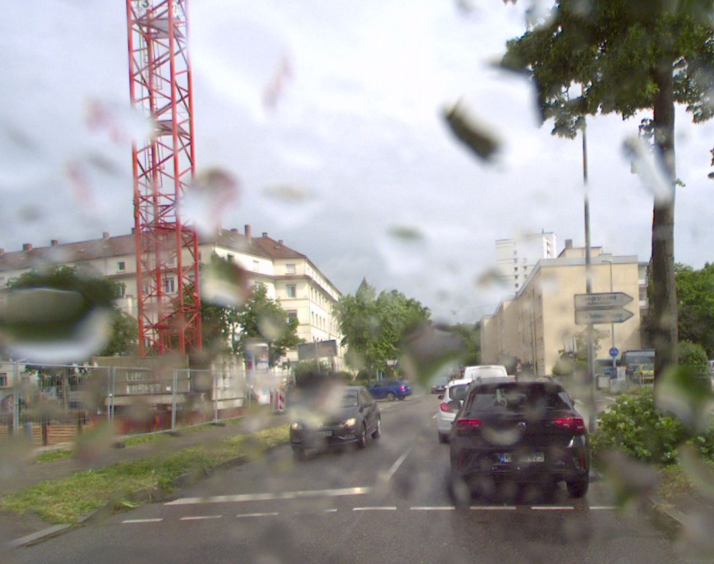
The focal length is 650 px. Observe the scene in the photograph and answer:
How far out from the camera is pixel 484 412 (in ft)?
25.6

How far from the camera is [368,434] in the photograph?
15316 mm

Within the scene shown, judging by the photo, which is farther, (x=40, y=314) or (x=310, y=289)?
(x=310, y=289)

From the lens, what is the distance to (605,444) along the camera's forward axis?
9.30 metres

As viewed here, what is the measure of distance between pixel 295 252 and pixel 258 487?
237 ft

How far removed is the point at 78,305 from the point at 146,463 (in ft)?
118

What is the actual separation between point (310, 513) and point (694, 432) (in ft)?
18.2

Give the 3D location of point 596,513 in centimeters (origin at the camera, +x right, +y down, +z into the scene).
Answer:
(284, 269, 715)

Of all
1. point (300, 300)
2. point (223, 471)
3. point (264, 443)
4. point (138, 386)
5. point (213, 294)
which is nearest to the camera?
point (223, 471)

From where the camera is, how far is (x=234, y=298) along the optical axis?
4113 centimetres

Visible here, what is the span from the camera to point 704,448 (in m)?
8.59

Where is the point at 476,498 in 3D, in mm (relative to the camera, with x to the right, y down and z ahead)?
(1436, 2567, 7506)

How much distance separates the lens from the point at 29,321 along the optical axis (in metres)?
47.2

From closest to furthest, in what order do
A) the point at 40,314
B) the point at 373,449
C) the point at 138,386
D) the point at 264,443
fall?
the point at 373,449, the point at 264,443, the point at 138,386, the point at 40,314

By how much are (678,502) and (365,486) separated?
14.1 feet

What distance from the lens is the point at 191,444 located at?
17.0 metres

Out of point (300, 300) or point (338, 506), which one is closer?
point (338, 506)

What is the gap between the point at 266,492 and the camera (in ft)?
31.1

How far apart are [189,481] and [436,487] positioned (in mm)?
5322

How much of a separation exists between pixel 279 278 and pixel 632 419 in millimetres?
72025

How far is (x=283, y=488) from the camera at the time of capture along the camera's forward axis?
9.81 meters

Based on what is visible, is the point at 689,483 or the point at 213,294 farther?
the point at 213,294

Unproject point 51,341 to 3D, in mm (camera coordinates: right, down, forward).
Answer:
(-19339, 4089, 45569)
